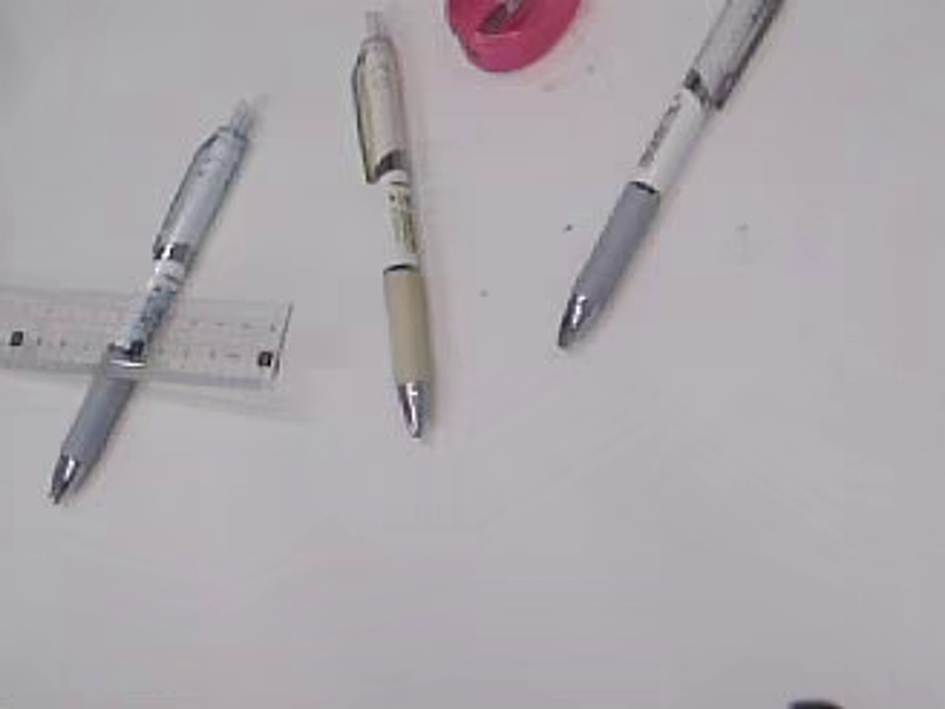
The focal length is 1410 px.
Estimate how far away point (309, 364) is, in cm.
46.1
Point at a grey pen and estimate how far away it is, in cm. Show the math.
Location: (208, 177)
Edges: (55, 502), (244, 104)
Size in the image = sqrt((244 - 55)^2 + (502 - 104)^2) = 441 px
Real size: about 15.0 cm
Distance = focal length * real size / size in the image = 1410 * 15.0 / 441 = 48.0 cm
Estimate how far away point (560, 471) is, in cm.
42.9
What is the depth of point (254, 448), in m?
0.460
